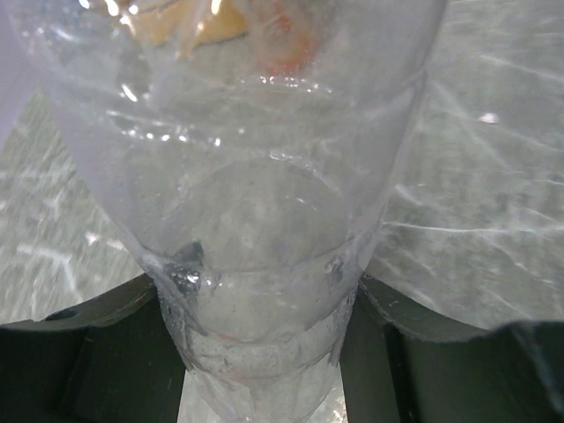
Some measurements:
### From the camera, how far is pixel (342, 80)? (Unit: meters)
0.346 m

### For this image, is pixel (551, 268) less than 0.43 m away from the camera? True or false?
true

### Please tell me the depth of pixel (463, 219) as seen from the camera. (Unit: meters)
0.235 m

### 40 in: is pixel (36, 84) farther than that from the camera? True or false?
false

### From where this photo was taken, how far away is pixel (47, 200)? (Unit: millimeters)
425 mm

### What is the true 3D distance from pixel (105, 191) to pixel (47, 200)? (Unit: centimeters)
10.2 cm

